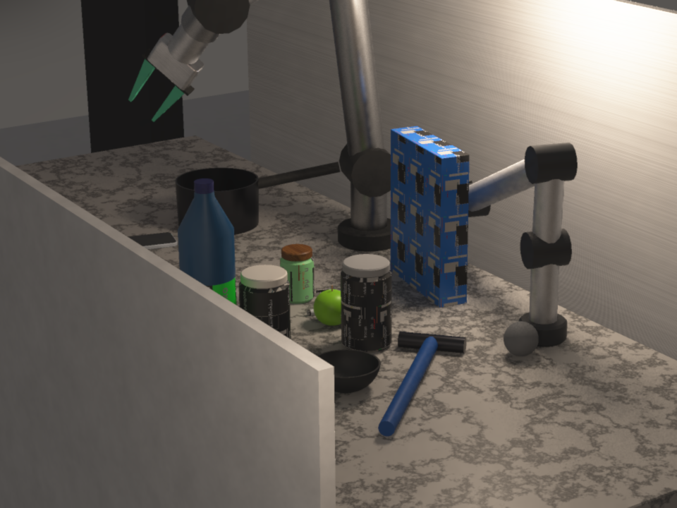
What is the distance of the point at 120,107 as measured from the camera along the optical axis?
5563 millimetres

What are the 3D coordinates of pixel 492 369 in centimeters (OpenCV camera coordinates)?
(24.6, 18.4, 244.1)

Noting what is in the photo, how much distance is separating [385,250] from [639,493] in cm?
103.5

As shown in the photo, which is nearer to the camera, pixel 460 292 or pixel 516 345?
pixel 516 345

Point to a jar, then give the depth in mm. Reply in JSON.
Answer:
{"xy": [299, 271], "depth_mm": 2693}

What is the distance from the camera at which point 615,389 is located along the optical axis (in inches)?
93.05

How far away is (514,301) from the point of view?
2718 millimetres

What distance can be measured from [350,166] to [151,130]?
8.394 feet

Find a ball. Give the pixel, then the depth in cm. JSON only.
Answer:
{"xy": [520, 339], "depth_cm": 245.6}

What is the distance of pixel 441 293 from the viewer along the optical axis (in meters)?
2.685

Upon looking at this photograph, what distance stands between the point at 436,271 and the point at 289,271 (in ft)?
0.847

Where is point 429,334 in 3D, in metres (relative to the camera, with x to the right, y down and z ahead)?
(0.149, 0.132, 2.513)

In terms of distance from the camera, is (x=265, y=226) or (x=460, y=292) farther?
(x=265, y=226)

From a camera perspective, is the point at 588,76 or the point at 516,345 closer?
the point at 516,345

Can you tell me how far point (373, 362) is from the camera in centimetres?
239.6

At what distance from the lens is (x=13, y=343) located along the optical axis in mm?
2524

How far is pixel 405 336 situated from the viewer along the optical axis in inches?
98.94

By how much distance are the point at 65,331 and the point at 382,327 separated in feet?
1.705

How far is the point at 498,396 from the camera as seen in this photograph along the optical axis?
2.346 meters
